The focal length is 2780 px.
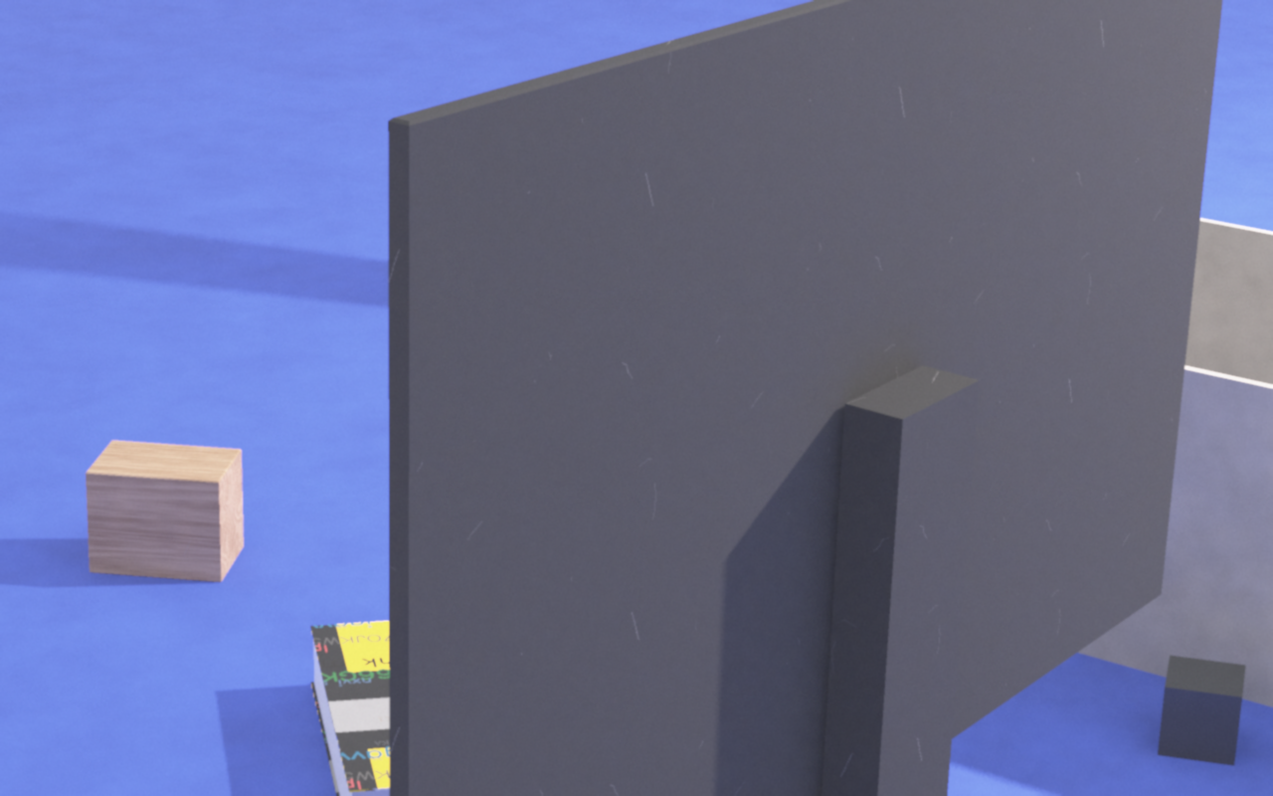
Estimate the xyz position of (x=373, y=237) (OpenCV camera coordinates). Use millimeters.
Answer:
(-203, -124, 2143)

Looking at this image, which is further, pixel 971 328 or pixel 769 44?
pixel 971 328

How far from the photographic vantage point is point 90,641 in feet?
4.780

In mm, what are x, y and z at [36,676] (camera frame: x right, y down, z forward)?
(-306, 142, 1417)

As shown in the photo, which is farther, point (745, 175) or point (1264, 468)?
point (1264, 468)

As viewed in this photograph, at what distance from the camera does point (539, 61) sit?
270.2cm

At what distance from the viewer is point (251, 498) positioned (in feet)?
5.396

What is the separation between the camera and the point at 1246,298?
1646 mm

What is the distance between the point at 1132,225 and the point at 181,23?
1.783 meters

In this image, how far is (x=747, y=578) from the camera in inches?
39.21

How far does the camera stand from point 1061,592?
121.6 cm

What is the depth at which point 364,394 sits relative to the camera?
1.817m

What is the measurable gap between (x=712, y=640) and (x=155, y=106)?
161.5cm

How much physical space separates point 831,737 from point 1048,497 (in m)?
0.178

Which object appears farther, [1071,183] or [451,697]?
[1071,183]

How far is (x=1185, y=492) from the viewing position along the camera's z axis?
55.81 inches

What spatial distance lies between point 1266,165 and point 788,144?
155.3 centimetres

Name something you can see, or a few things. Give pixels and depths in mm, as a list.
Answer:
- block (1201, 709): 1357 mm
